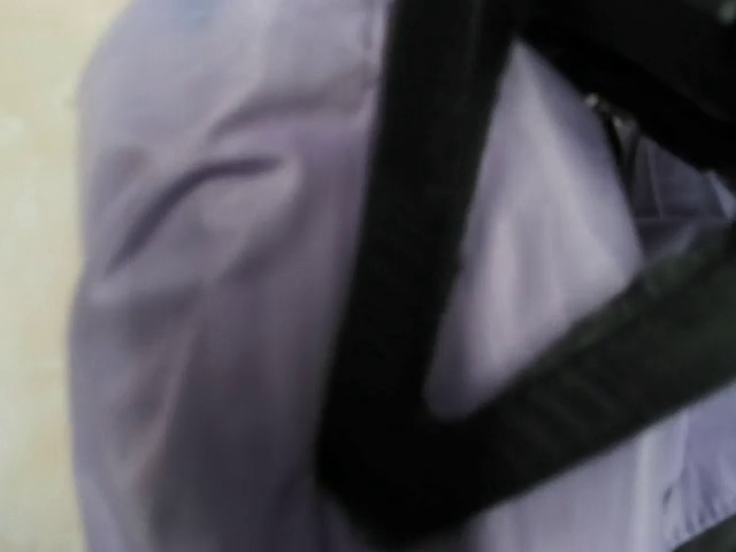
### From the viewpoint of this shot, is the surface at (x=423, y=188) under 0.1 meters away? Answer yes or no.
yes

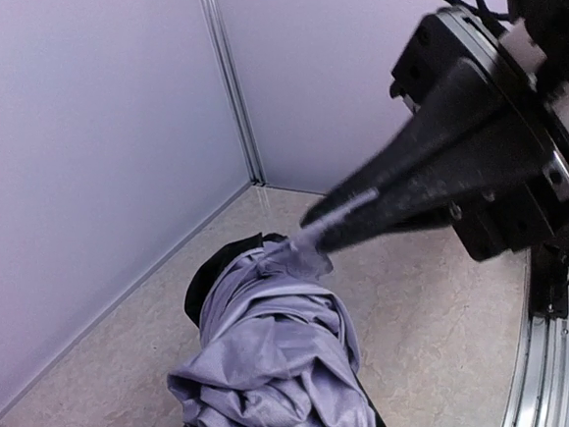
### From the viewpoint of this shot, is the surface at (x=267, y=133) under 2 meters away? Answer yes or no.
yes

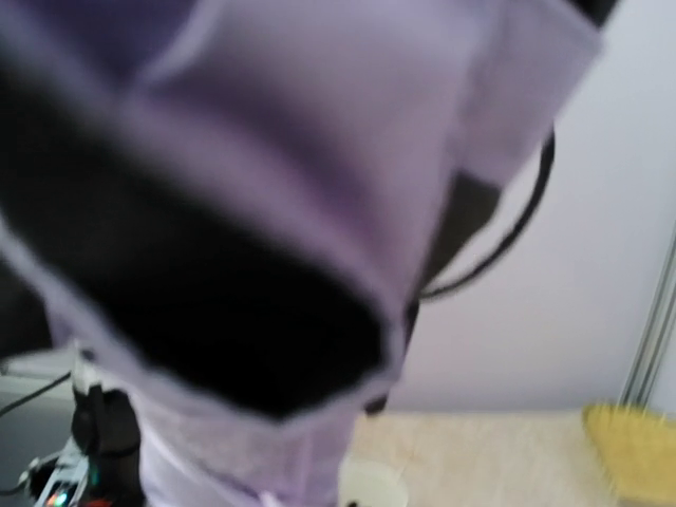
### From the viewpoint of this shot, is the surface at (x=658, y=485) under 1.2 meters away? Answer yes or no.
yes

